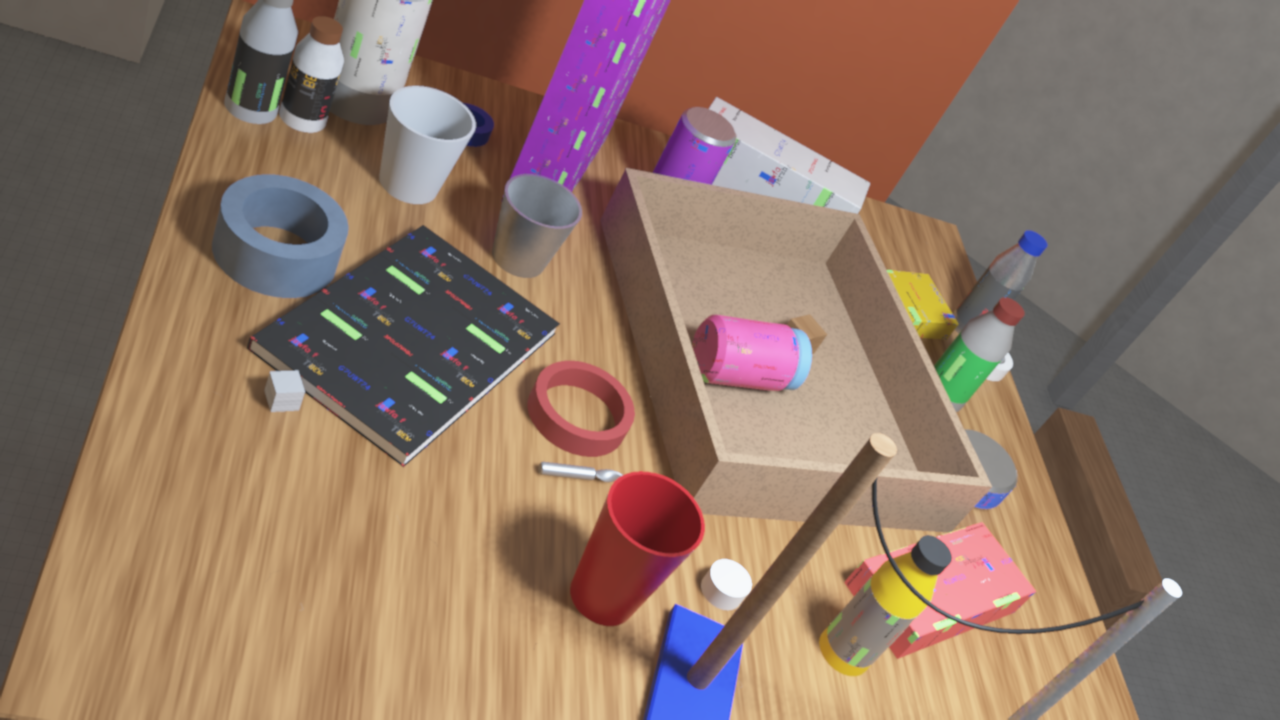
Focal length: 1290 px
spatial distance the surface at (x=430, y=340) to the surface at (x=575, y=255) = 0.25 m.
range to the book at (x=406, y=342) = 1.15 m.
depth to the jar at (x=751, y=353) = 1.26 m.
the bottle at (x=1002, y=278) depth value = 1.49 m.
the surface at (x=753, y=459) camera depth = 1.13 m.
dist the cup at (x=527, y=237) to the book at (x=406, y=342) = 0.18 m.
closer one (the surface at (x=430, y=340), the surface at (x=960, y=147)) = The surface at (x=430, y=340).
